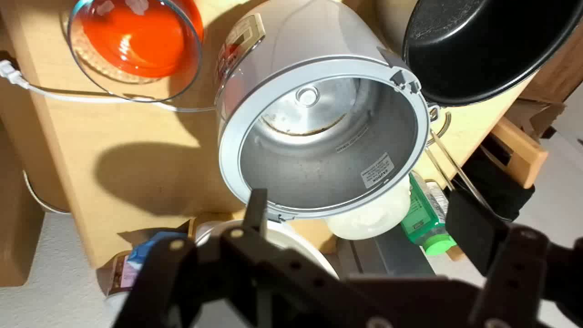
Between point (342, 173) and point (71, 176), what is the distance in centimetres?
51.9

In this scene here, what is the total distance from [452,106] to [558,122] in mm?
2129

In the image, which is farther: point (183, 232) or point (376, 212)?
point (183, 232)

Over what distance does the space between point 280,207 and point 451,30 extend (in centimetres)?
41.1

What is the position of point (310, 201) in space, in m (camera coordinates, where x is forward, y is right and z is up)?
(0.508, 0.025, -0.055)

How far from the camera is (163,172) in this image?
0.68m

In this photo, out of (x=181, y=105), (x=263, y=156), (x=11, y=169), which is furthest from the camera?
(x=11, y=169)

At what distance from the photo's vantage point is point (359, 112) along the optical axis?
1.839 ft

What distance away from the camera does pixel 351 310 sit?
2.88 inches

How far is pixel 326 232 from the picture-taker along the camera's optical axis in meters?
0.93

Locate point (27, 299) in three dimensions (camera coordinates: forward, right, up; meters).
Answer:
(0.993, -0.792, -0.400)

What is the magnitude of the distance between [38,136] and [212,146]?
34.3 cm

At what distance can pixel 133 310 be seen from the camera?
81mm

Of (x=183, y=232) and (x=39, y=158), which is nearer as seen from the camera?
(x=39, y=158)

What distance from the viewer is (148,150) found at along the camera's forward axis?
2.085ft

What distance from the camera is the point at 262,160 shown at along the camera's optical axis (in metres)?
0.52

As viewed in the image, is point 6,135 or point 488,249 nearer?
point 488,249

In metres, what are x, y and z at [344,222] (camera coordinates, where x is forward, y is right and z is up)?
(0.691, 0.105, -0.120)

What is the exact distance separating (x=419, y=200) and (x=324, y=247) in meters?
0.34

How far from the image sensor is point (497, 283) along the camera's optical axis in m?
0.09

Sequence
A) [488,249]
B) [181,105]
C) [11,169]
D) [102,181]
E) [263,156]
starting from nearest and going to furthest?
[488,249]
[263,156]
[181,105]
[102,181]
[11,169]

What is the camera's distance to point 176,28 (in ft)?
1.55

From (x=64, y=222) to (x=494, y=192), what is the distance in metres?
1.29
